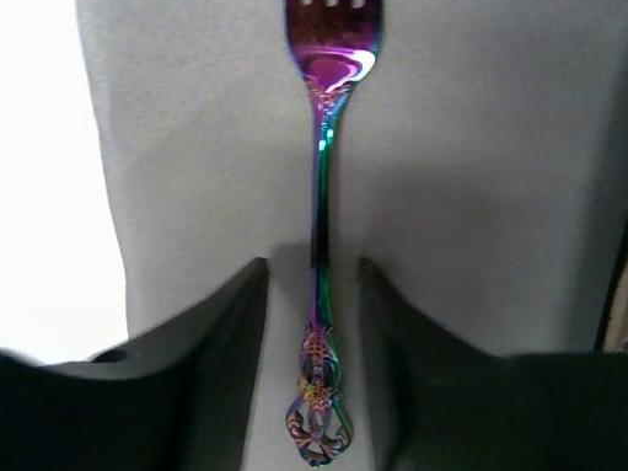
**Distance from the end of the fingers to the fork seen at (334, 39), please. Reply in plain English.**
Approximately 6.8 centimetres.

